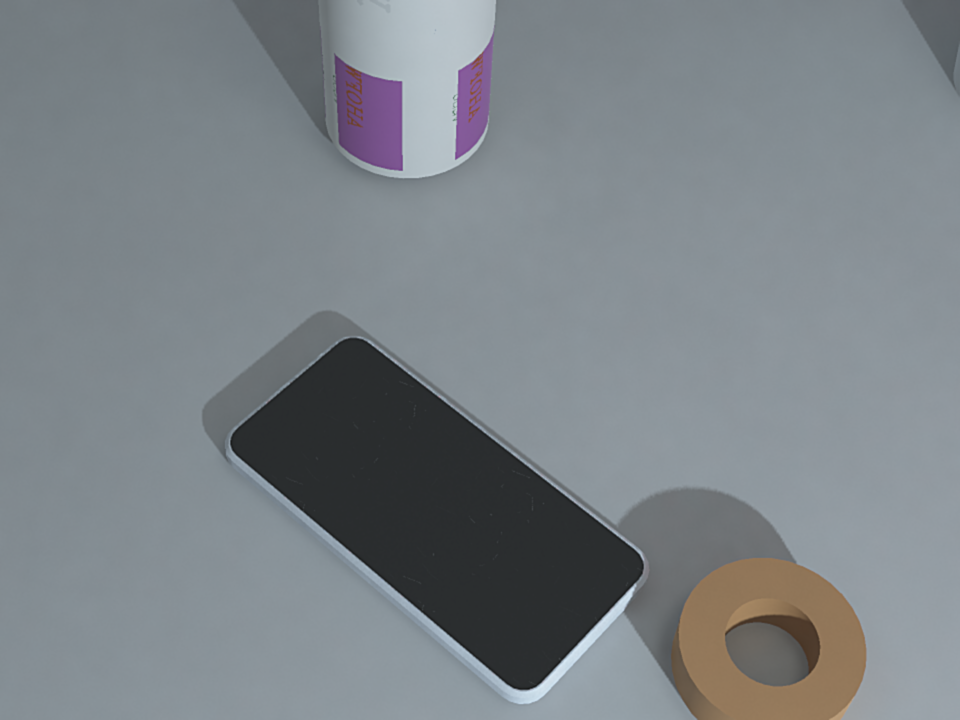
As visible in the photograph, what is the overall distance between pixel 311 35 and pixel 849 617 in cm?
35.3

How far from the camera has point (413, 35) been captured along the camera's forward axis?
59.8 centimetres

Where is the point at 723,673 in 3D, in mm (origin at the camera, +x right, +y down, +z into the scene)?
(80, 103, 530)

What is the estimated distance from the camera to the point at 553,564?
0.56 metres

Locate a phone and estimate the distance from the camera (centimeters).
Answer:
(439, 517), 57.2 centimeters

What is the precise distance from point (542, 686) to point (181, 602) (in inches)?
5.07

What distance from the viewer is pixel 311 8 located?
727mm

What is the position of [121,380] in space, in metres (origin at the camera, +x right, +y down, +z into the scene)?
(-0.136, 0.008, 0.609)

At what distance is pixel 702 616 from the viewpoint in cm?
54.2

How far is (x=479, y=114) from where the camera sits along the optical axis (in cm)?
65.8

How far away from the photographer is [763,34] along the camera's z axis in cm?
72.9

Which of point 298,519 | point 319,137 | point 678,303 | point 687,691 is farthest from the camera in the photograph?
point 319,137

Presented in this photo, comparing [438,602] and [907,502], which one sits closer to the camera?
[438,602]

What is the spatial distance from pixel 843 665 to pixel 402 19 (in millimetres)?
278

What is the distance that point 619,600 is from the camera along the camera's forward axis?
55.6 centimetres

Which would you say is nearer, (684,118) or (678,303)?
(678,303)

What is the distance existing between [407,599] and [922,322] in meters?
0.24

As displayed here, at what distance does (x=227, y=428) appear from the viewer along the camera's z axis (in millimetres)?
599
